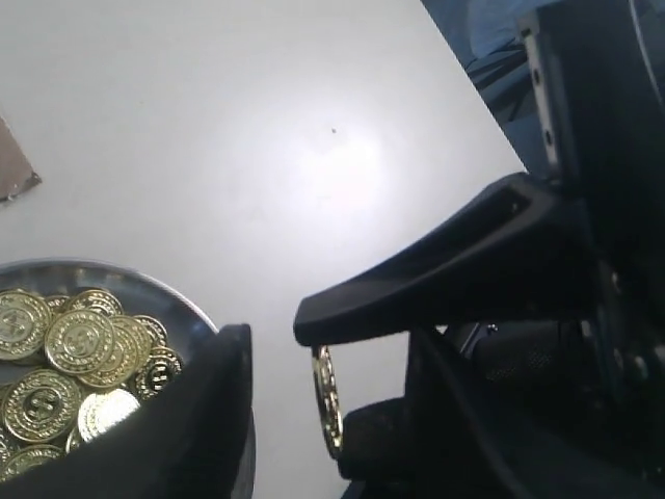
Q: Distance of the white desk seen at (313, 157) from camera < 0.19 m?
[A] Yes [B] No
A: [B]
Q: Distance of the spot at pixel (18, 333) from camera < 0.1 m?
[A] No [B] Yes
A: [A]
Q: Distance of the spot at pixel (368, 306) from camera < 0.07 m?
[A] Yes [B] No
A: [B]
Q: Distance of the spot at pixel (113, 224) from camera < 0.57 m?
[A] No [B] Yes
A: [B]
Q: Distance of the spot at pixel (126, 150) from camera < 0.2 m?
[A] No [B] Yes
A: [A]
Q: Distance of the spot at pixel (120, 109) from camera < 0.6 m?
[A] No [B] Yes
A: [B]
